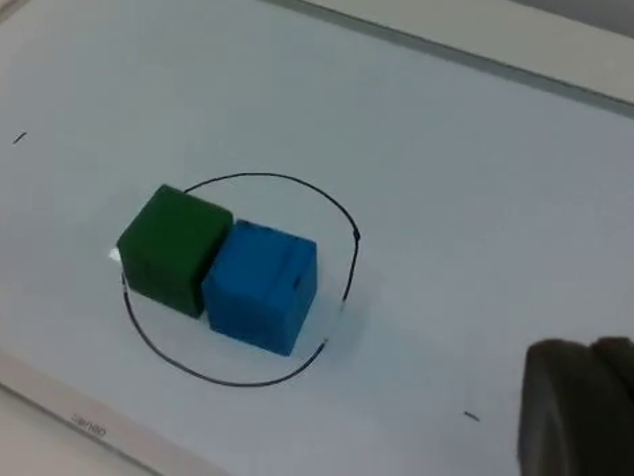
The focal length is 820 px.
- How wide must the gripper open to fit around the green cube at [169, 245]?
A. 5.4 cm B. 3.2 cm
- A
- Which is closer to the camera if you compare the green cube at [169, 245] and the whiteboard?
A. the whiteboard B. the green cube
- B
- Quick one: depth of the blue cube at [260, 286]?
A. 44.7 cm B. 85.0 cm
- A
